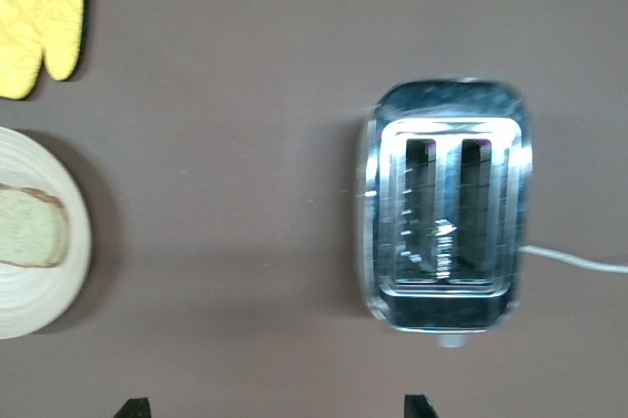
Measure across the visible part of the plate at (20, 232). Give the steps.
Physical size: about 28.7 cm
Edge pixels: (20, 134), (20, 335)
Apparent size = 335 - 134 = 201 px
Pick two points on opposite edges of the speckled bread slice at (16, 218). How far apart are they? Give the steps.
Physical size: about 11.1 cm
Edge pixels: (10, 264), (21, 187)
Apparent size = sqrt((21 - 10)^2 + (264 - 187)^2) = 78 px
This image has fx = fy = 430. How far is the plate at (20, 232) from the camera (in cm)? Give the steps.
Depth = focal length * physical size / apparent size = 430 * 28.7 / 201 = 61.4 cm
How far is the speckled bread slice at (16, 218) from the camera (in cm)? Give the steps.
Depth = focal length * physical size / apparent size = 430 * 11.1 / 78 = 61.2 cm
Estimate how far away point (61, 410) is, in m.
0.660
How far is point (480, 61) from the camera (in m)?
0.557
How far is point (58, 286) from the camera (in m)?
0.610
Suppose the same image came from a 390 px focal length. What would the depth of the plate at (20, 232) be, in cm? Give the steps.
Depth = focal length * physical size / apparent size = 390 * 28.7 / 201 = 55.7 cm
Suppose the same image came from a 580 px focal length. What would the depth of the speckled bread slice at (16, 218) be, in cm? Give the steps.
Depth = focal length * physical size / apparent size = 580 * 11.1 / 78 = 82.5 cm
